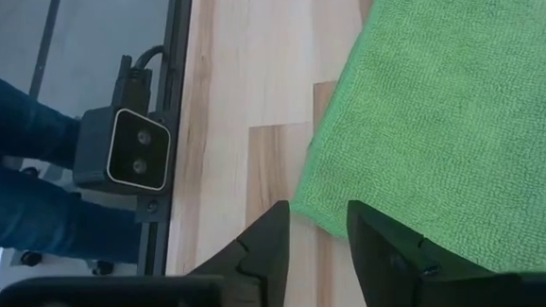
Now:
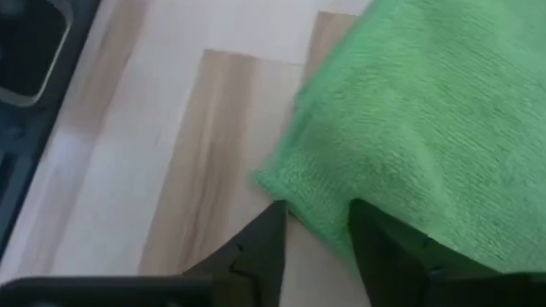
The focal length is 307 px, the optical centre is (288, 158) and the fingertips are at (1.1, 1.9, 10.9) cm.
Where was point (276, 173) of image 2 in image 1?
[301, 200]
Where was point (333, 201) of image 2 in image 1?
[343, 212]
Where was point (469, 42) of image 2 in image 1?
[408, 82]
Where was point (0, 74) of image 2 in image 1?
[146, 177]
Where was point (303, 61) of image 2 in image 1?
[311, 119]
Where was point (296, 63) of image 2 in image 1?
[307, 121]
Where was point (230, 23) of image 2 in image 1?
[261, 107]
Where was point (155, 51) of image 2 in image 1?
[220, 137]
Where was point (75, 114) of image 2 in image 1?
[183, 187]
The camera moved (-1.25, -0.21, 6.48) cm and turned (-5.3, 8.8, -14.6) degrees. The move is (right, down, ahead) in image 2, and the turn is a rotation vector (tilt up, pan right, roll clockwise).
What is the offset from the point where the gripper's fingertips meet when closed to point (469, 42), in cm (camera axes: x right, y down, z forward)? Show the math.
Same point in image 1: (408, 82)
Lens distortion: small
Without the rotation = (408, 82) rotated by (5.3, -8.8, 14.6) degrees = (377, 82)
Disparity in x = 377 − 469 = -92 px
Pixels from centre = 377 − 288 = 89 px
Depth = (focal length × move right − pixels from centre × move ahead) / disparity = (307 × (-1.25) − 89 × 6.48) / (-92) = (-383.75 − 576.72) / (-92) = -960.47 / (-92) = 10.4 cm
Right of the camera = (x − centre x) × depth / focal length = (469 − 288) × 10.4 / 307 = 6.1 cm
Down from the camera = (y − centre y) × depth / focal length = (42 − 158) × 10.4 / 307 = -3.9 cm
Offset = (right, down, depth) − fingertips = (6.1, -3.9, 10.4) − (1.1, 1.9, 10.9) = (5.0, -5.8, -0.5) cm
Between the fingers? no
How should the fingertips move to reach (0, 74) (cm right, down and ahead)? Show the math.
Same point in image 1: (146, 177)
Lens distortion: small
Without the rotation = (146, 177) rotated by (5.3, -8.8, 14.6) degrees = (87, 103)
Disparity in x = 87 − 0 = 87 px
Pixels from centre = 87 − 288 = -201 px
Depth = (focal length × move right − pixels from centre × move ahead) / disparity = (307 × (-1.25) − (-201) × 6.48) / 87 = (-383.75 − (-1302.48)) / 87 = 918.73 / 87 = 10.6 cm
Right of the camera ≈ -10.1 cm
Down from the camera ≈ -2.9 cm
Offset = (right, down, depth) − fingertips = (-10.1, -2.9, 10.6) − (1.1, 1.9, 10.9) = (-11.2, -4.8, -0.3) cm
Between the fingers? no
